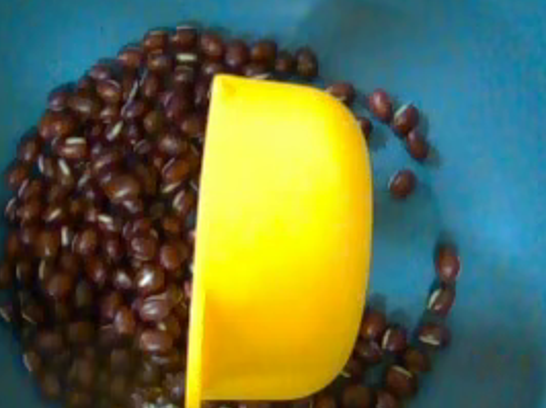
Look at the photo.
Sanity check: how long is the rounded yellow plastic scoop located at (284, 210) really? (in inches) 2.1
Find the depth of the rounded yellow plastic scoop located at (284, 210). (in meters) 0.105
